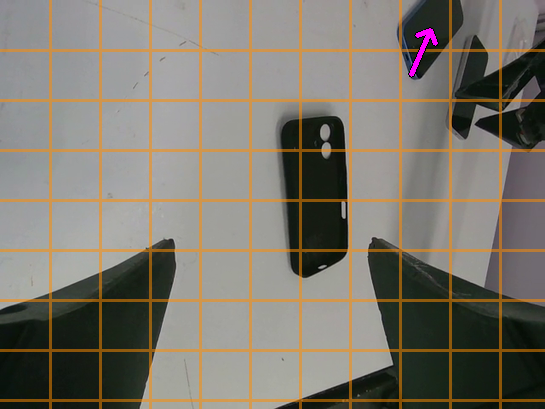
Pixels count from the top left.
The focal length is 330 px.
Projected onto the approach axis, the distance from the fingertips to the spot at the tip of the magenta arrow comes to 14.1 in.
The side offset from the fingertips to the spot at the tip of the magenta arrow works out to 7.9 in to the right.
